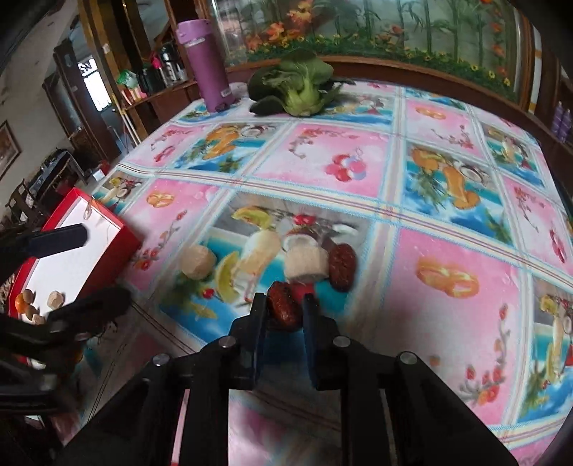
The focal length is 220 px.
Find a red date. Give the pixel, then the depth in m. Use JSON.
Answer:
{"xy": [281, 305], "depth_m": 0.115}

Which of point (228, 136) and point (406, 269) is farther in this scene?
point (228, 136)

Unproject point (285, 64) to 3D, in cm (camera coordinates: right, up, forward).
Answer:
(0.3, 24.0, 22.7)

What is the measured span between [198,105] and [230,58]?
1.001 meters

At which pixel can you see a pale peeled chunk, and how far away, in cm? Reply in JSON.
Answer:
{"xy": [306, 265], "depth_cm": 12.0}

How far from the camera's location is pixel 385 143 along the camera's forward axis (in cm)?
21.8

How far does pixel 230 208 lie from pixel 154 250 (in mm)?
82

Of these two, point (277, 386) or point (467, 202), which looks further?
point (467, 202)

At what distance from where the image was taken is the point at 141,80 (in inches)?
39.28

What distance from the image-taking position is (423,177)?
17.7 centimetres

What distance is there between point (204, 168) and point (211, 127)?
137 millimetres

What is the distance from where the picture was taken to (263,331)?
3.63 inches

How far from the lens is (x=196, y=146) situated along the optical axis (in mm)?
289

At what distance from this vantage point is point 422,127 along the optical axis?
236 millimetres

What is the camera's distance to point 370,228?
153mm

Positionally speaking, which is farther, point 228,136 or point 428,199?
point 228,136

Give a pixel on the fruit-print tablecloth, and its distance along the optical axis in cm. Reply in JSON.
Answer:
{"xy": [448, 244], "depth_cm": 13.3}

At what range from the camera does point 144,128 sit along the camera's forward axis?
5.041ft

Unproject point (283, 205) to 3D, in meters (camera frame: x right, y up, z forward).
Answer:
(0.000, 0.030, 0.181)

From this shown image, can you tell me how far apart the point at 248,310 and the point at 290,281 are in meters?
0.034
